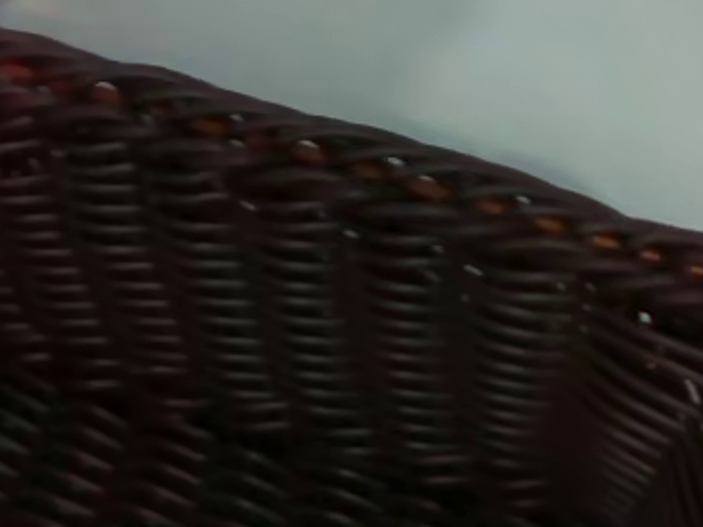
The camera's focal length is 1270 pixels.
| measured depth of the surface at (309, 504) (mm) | 374 |
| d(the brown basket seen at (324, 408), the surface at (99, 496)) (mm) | 71 |
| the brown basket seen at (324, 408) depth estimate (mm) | 362 |
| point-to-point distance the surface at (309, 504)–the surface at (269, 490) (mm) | 13 |
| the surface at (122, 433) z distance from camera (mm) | 389 |
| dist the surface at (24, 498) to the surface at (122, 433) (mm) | 32 |
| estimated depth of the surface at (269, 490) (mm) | 378 |
